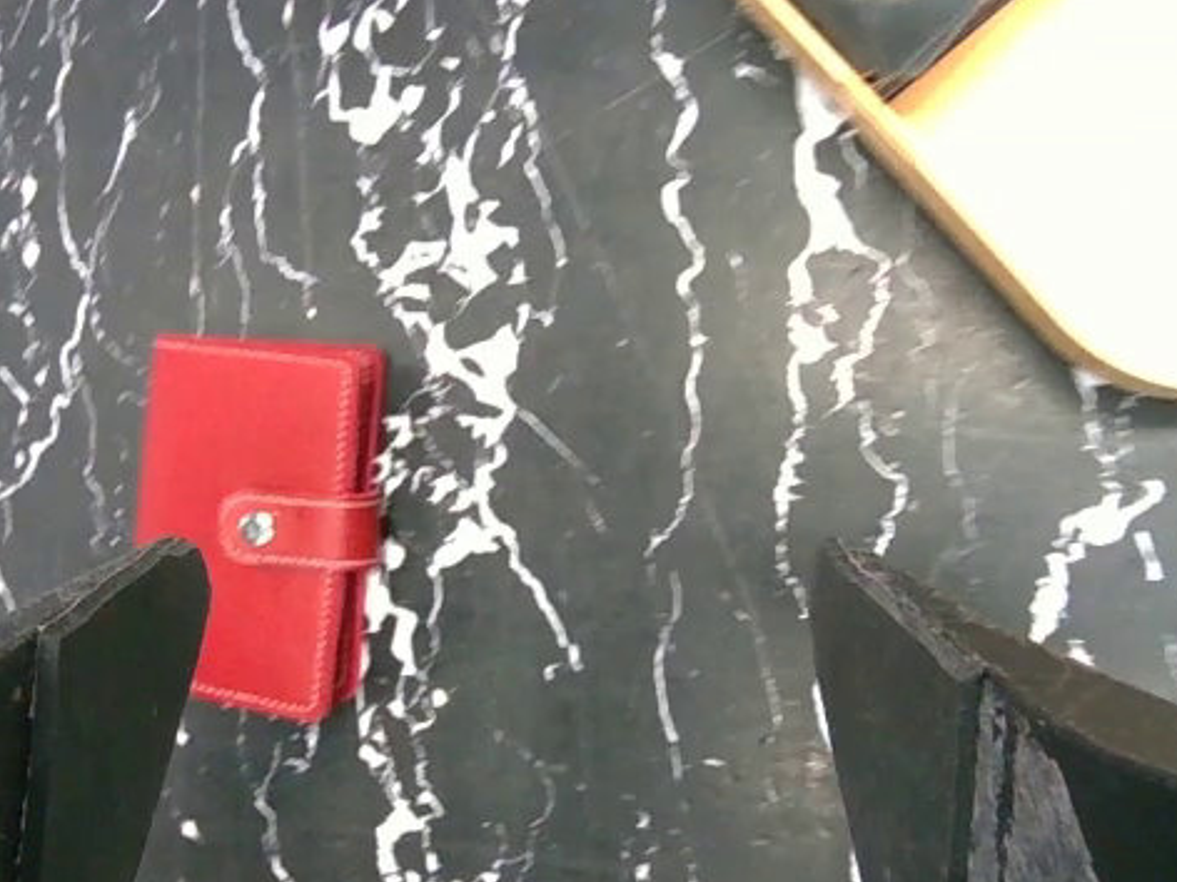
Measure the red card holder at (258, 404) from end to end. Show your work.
Actual size ≈ 10.4 cm
Endpoints: (247, 708), (267, 342)
Size in pixels = √((267 - 247)² + (708 - 342)²) = 367 px
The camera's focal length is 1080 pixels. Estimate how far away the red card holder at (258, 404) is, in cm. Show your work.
Depth = focal length × actual size / size in pixels = 1080 × 10.4 / 367 = 30.6 cm
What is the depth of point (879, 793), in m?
0.119
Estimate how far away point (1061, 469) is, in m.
0.255
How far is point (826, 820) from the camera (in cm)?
27.1
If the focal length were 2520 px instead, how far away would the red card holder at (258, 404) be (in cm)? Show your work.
Depth = focal length × actual size / size in pixels = 2520 × 10.4 / 367 = 71.4 cm
